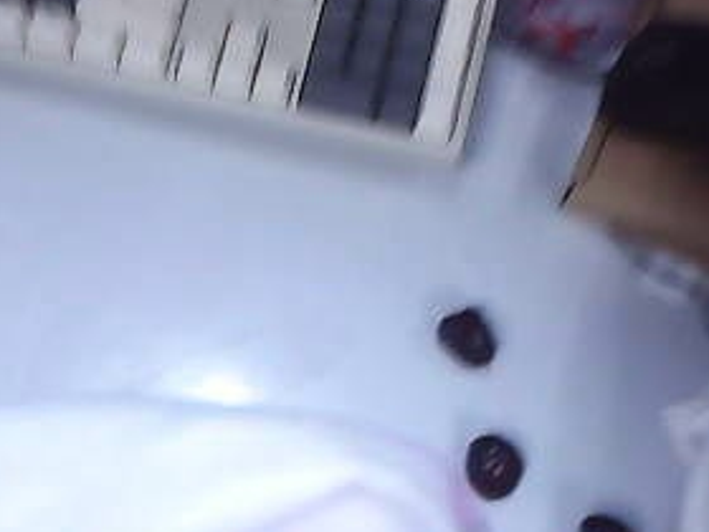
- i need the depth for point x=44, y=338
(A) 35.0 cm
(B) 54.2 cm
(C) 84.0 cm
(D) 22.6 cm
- B
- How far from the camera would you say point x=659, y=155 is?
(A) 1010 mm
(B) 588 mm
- B
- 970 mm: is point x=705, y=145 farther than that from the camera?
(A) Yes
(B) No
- B
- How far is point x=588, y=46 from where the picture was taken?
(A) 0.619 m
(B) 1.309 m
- A
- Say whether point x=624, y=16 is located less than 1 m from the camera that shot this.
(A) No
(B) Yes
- B
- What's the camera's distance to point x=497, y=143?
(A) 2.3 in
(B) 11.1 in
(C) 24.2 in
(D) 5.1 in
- C
